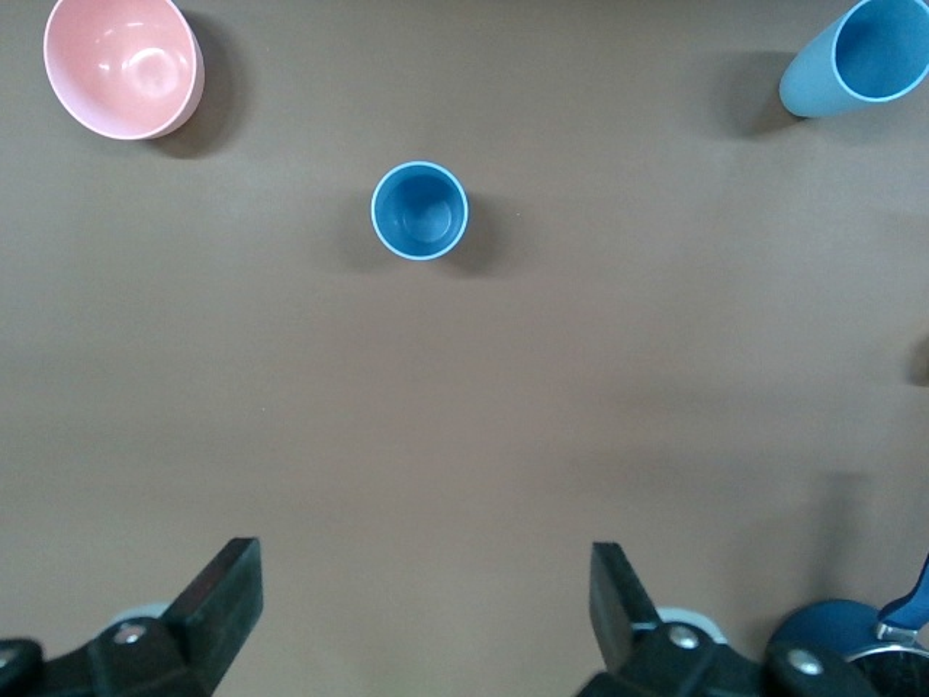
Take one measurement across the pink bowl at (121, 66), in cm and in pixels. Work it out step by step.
Physical size ~ 13.6 cm
Edge pixels: (47, 70), (203, 70)
Apparent size = 203 - 47 = 156 px
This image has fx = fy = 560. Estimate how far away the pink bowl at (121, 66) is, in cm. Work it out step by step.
Depth = focal length * physical size / apparent size = 560 * 13.6 / 156 = 48.8 cm
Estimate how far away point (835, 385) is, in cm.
58.0
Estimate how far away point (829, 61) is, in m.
0.438
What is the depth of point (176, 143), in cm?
55.5
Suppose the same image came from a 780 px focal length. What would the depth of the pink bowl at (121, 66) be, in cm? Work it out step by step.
Depth = focal length * physical size / apparent size = 780 * 13.6 / 156 = 68.0 cm
